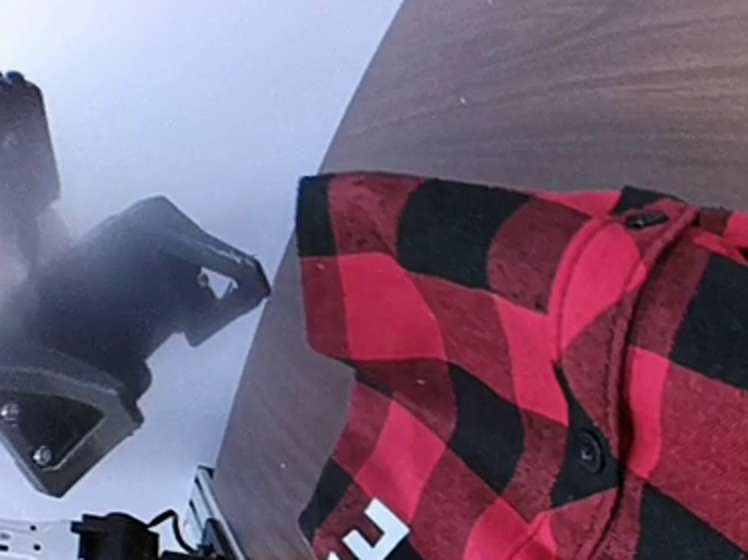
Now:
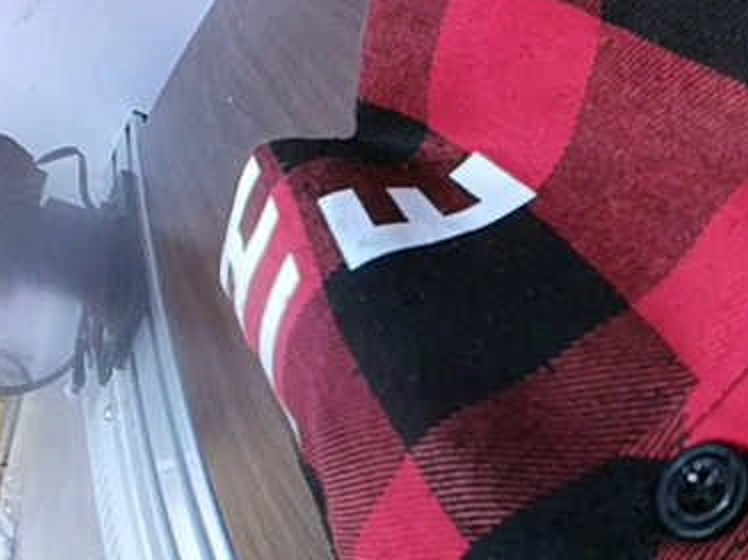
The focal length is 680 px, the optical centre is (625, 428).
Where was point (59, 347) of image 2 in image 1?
out of view
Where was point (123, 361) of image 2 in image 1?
out of view
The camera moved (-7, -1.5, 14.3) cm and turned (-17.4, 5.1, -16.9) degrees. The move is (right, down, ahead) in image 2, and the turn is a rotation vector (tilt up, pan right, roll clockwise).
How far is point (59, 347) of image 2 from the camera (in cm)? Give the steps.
Same point in image 1: out of view, so can't triangulate
Depth by eye ≈ 45.3 cm
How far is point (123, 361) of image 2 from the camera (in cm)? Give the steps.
Same point in image 1: out of view, so can't triangulate
Depth by eye ≈ 32.4 cm
